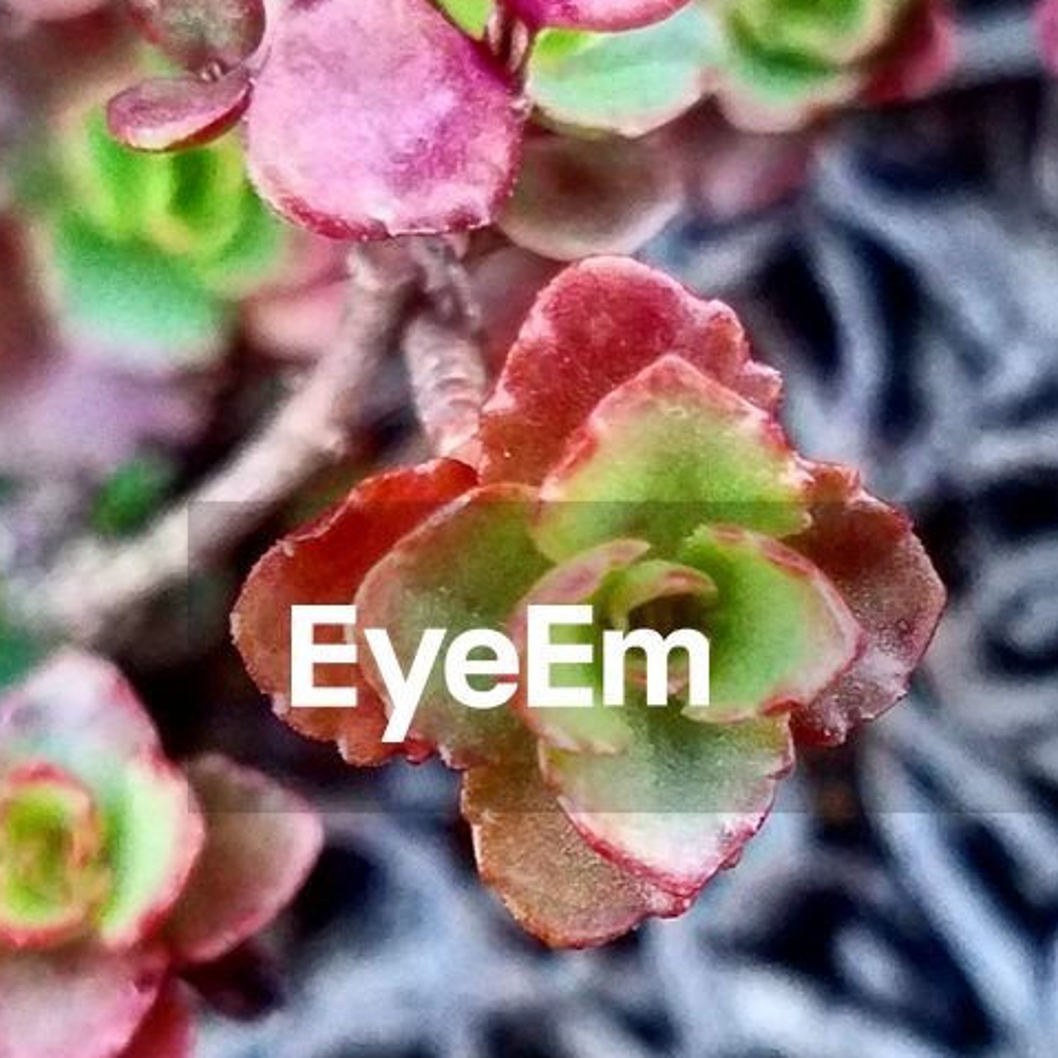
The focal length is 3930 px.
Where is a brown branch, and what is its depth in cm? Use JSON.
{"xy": [239, 480], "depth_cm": 20.3}
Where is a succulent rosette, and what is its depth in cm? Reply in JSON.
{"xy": [621, 544], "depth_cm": 16.1}
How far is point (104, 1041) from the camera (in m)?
0.19
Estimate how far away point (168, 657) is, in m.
0.22
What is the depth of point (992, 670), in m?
0.23
